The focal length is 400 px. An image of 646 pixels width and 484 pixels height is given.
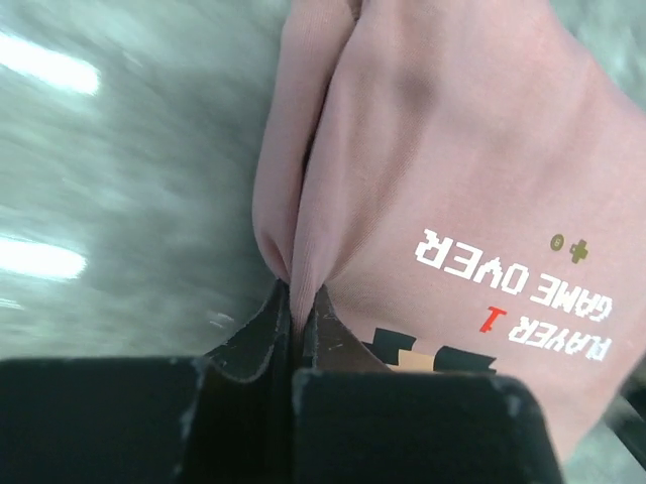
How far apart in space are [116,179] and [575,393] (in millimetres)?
247

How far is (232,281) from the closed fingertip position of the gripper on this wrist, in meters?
0.030

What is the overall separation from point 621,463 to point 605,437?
5.6cm

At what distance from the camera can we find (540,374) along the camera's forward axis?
19.9 centimetres

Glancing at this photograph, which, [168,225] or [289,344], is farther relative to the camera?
[168,225]

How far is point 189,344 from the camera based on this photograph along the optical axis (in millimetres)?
156

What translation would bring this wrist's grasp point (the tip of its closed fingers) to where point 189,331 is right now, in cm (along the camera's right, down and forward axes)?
(-4.6, 1.6, 0.5)

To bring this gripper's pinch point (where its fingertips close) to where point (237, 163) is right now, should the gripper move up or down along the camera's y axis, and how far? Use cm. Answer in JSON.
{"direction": "up", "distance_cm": 4.7}

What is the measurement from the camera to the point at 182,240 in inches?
5.60

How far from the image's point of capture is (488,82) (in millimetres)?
147

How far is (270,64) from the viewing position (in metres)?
0.135

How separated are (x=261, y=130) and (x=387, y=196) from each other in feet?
0.167

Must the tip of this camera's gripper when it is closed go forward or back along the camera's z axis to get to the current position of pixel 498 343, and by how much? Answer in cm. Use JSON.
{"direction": "forward", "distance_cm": 3.2}

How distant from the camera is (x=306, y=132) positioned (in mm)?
133

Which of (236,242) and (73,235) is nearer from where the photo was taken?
(73,235)

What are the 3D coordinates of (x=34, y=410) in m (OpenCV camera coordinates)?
(-0.023, 0.013, 0.031)

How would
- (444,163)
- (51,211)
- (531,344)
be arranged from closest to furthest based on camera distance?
(51,211), (444,163), (531,344)

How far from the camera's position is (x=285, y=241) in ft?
0.447

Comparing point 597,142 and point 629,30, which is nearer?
point 597,142

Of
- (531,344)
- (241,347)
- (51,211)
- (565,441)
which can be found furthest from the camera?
(565,441)

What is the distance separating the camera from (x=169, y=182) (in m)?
0.135

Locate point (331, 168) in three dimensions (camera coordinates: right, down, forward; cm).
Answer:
(0.3, -2.6, 13.5)

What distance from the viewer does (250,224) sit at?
0.150 meters

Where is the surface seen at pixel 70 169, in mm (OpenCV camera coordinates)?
(-79, -23, 123)

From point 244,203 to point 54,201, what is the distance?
6.1 centimetres

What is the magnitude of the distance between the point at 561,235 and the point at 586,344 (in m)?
0.068

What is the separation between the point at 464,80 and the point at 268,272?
0.104 metres
